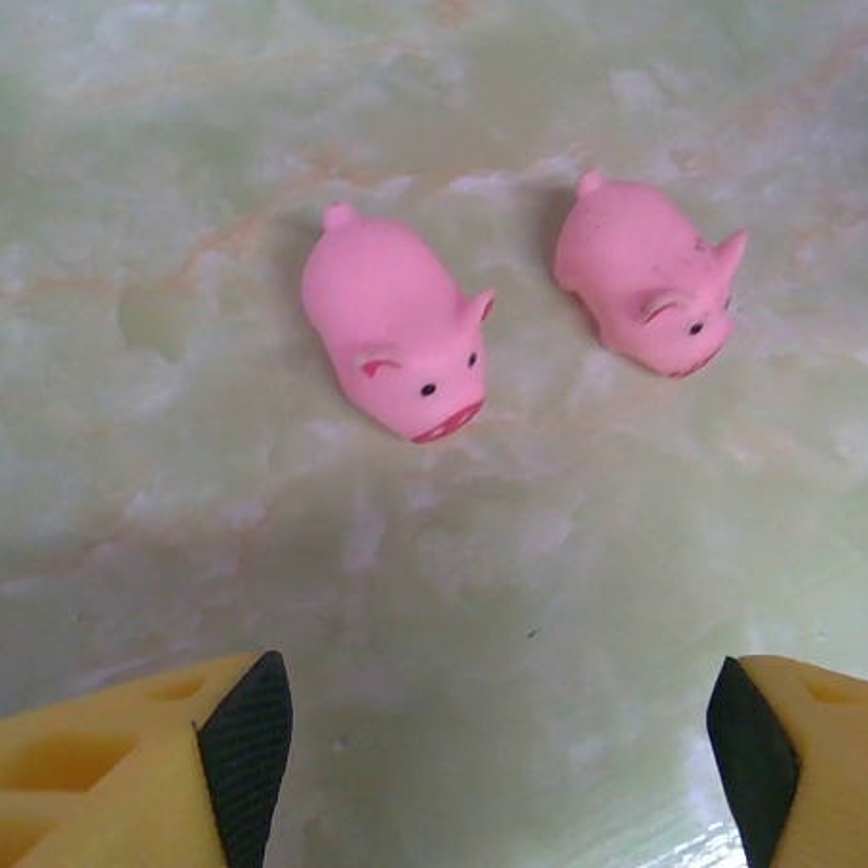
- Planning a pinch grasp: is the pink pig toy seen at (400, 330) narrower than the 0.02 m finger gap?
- No
